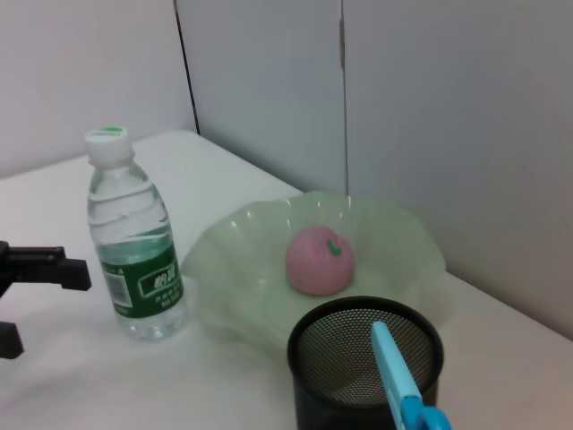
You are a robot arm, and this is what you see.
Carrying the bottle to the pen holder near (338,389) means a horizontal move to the right in the frame.
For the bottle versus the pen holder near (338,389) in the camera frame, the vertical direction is up.
